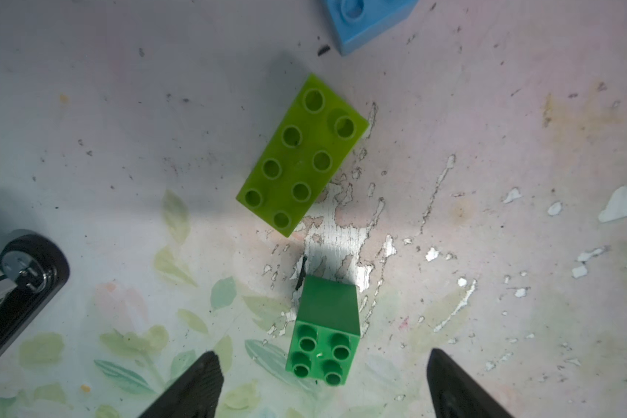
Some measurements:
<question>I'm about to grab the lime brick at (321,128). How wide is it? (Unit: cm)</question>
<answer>Close to 3.1 cm.</answer>
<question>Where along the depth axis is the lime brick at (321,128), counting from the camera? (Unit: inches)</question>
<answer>Estimated at 4.2 in.</answer>
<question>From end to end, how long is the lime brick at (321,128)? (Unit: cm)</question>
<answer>Somewhere around 6.3 cm.</answer>
